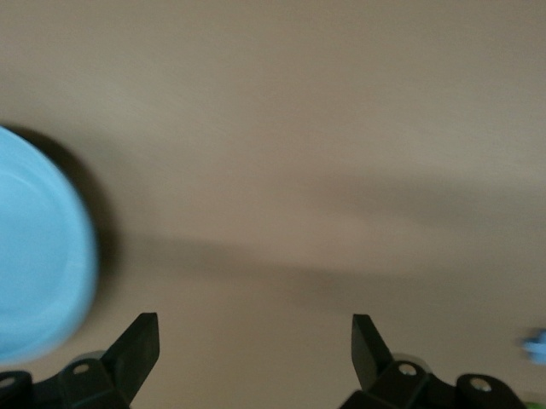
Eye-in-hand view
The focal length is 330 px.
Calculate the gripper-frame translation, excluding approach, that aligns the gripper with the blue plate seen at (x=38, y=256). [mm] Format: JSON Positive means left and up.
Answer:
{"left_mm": 189, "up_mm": 12}
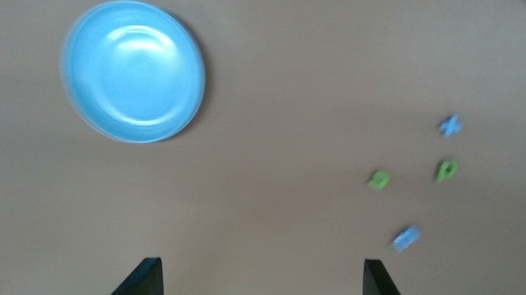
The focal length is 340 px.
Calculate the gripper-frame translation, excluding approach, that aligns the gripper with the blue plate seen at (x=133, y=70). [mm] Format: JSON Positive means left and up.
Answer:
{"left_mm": 213, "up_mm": 149}
